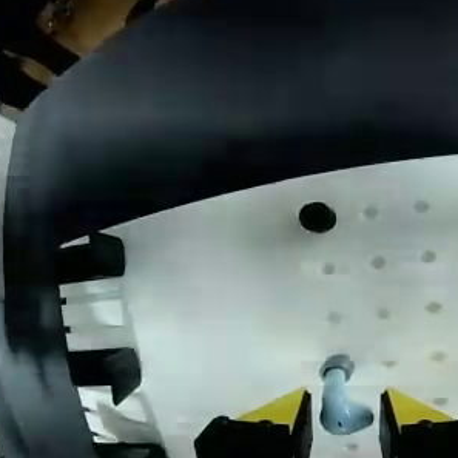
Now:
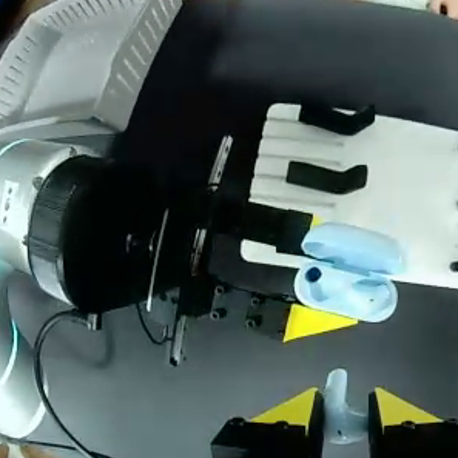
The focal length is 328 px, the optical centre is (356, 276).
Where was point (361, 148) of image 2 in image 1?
[141, 289]
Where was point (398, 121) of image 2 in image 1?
[181, 206]
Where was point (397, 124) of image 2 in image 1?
[179, 214]
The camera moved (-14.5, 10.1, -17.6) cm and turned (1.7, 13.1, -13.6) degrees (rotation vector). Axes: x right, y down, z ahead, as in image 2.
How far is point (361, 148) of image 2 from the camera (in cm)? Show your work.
Match in image 1: (141, 289)
Lens distortion: too large to triangulate
Depth ≈ 29.2 cm
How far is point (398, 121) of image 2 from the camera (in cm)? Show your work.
Match in image 1: (181, 206)
Lens distortion: too large to triangulate
Depth ≈ 29.6 cm
